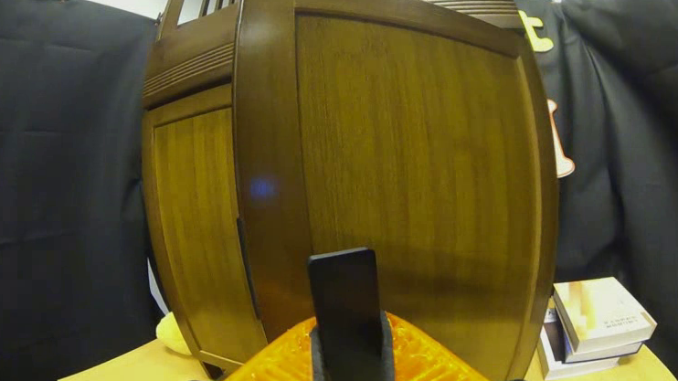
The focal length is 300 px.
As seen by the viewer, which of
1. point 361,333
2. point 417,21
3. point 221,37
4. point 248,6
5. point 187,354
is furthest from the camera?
point 187,354

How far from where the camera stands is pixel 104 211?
2.689 ft

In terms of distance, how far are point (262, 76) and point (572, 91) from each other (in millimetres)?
1150

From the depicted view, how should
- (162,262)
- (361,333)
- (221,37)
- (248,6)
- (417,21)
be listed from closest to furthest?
(361,333) → (248,6) → (417,21) → (221,37) → (162,262)

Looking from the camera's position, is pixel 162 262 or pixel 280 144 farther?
pixel 162 262

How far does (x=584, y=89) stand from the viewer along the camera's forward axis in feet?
2.472

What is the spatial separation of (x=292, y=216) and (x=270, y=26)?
0.129 m

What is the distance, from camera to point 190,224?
0.372 meters

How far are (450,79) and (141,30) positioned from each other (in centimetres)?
144.3

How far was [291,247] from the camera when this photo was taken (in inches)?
6.31

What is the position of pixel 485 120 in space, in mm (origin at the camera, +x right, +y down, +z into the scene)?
(115, -63, 206)

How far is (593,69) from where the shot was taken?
712 millimetres

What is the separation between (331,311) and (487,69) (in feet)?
0.757

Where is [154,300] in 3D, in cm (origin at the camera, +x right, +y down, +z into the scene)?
(-69.8, 46.1, 88.2)

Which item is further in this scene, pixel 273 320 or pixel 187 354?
pixel 187 354

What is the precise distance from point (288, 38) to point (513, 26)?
24.6 centimetres

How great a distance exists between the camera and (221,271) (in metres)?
0.359

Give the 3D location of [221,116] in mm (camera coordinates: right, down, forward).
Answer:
(-150, -106, 344)

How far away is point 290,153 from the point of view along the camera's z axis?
16.0 cm

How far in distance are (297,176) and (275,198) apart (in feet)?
0.060

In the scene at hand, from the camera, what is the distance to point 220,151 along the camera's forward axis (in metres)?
0.347

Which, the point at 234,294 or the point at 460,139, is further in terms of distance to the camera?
the point at 234,294

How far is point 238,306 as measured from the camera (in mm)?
353
